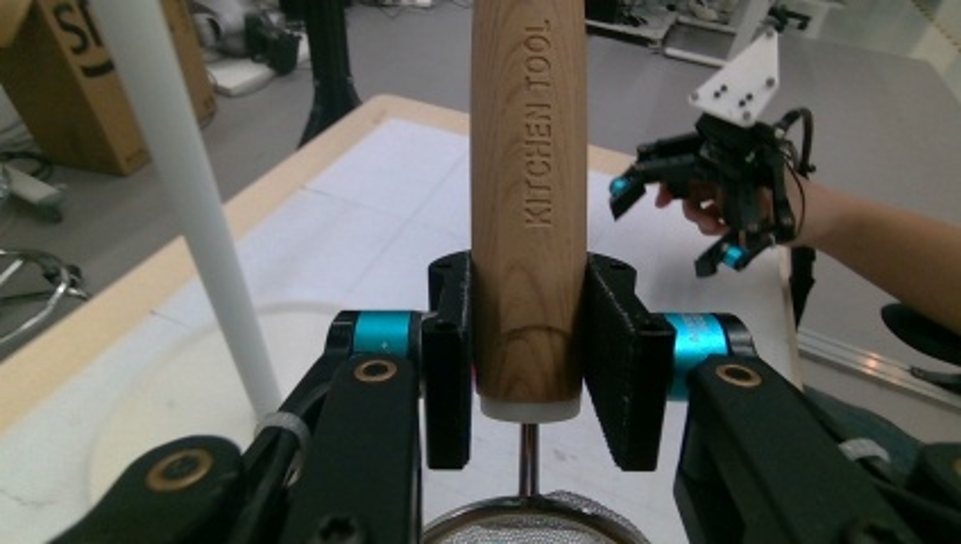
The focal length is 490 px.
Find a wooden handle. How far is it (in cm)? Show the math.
Position in the image: (529, 100)
Edge pixels: (472, 211), (585, 211)
Size in pixels = 585 − 472 = 113 px
Actual size ≈ 2.4 cm
Depth = focal length × actual size / size in pixels = 490 × 2.4 / 113 = 10.4 cm
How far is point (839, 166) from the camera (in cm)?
205.5
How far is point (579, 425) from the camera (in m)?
0.36
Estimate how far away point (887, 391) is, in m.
1.24
